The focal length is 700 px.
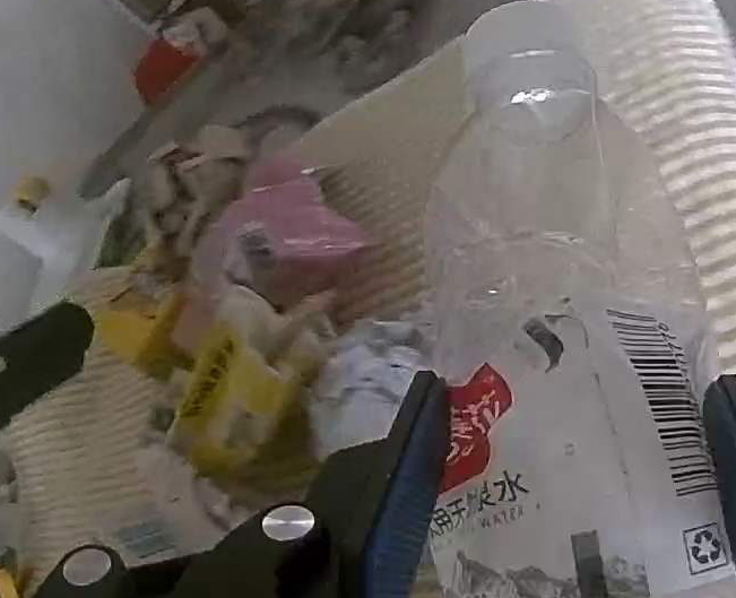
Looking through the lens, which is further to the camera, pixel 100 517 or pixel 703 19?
pixel 100 517

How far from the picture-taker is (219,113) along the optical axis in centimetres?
71.3

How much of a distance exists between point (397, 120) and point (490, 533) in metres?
0.37

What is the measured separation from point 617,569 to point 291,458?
27.4 cm

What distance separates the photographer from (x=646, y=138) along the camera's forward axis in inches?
11.36

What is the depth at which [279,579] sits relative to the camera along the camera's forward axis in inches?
3.03

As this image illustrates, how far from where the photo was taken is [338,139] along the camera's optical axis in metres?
0.49

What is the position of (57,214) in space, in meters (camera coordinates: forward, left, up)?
(0.753, 0.371, 0.085)

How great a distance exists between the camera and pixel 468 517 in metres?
0.11

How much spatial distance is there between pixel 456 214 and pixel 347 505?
0.07 metres

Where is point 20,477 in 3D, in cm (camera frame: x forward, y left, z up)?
(69.2, 40.0, -20.1)

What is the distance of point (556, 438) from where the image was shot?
0.11 metres

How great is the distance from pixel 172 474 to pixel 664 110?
0.30 metres

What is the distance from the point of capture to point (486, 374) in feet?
0.40

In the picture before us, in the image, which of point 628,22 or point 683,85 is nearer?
point 683,85

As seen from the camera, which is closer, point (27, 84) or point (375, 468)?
point (375, 468)

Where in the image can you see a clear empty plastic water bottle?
[574, 367]

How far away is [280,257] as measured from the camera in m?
0.36
